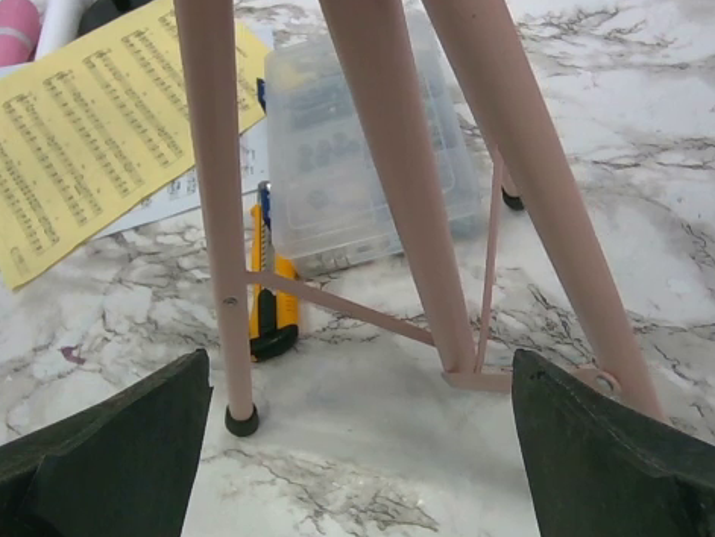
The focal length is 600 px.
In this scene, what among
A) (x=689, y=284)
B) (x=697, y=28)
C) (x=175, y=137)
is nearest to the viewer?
(x=689, y=284)

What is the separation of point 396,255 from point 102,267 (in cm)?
23.5

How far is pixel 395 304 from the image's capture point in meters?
0.39

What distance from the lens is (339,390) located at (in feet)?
1.20

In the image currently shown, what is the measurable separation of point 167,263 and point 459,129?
0.782ft

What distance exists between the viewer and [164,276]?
450 mm

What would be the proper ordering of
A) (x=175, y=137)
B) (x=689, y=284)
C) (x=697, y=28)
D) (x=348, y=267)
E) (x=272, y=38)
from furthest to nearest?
(x=272, y=38) > (x=175, y=137) > (x=697, y=28) > (x=348, y=267) > (x=689, y=284)

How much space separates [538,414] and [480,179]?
1.049ft

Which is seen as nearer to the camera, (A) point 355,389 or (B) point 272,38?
(A) point 355,389

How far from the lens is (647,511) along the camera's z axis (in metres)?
0.07

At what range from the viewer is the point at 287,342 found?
38.1 centimetres

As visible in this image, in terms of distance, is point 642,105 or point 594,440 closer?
point 594,440

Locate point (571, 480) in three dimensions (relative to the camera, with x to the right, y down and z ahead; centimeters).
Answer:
(3.7, 3.7, 10.0)

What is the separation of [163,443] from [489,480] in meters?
0.24

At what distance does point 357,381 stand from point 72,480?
0.935 ft

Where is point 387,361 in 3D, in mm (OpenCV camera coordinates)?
(19, 58, 367)

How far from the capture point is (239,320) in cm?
25.3

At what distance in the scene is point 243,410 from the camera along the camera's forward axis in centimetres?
33.3

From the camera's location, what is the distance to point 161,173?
508 mm

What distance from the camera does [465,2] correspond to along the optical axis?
10.9cm

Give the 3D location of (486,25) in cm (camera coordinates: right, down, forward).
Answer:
(2.4, -4.6, 11.3)

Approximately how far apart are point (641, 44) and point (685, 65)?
0.130ft
